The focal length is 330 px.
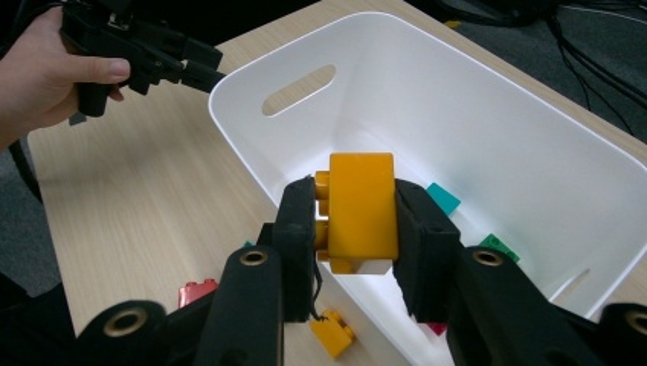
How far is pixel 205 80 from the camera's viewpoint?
328 mm

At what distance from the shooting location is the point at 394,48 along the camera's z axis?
29.9 centimetres

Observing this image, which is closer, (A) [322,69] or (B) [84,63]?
(B) [84,63]

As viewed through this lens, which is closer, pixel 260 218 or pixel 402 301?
pixel 402 301

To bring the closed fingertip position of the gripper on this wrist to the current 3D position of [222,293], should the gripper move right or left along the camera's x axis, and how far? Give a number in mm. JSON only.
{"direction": "left", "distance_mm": 27}

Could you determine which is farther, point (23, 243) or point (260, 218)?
point (23, 243)

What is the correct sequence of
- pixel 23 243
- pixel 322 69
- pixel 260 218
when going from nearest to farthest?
pixel 260 218 < pixel 322 69 < pixel 23 243

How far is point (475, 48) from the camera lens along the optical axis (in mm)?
485

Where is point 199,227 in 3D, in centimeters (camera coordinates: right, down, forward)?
(-13.0, 4.8, 34.9)

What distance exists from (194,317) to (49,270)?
4.139 ft

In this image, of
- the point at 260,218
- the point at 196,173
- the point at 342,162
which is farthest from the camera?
the point at 196,173

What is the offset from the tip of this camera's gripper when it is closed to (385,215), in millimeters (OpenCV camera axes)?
(9, 3, -18)

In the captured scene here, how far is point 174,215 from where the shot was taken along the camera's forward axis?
14.11 inches

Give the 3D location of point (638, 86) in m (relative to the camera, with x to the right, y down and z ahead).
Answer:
(1.250, -0.382, 1.307)

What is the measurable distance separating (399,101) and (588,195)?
0.18 m

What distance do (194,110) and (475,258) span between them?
17.39 inches

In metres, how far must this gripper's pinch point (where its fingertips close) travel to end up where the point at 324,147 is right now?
0.27

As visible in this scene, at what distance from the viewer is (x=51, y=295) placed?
40.7 cm

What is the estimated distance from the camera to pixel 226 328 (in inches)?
2.03

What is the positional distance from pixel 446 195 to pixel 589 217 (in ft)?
0.36

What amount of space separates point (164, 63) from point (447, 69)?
248 millimetres

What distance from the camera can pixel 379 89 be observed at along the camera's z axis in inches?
13.45

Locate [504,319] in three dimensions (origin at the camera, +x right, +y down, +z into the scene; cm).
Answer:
(2.9, 2.2, 5.3)

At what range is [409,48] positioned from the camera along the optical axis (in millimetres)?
286

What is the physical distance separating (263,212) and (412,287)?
0.944 feet

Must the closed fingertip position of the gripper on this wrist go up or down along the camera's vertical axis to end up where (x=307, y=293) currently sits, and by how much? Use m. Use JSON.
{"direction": "down", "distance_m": 0.019}

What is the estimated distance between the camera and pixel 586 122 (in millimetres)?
399
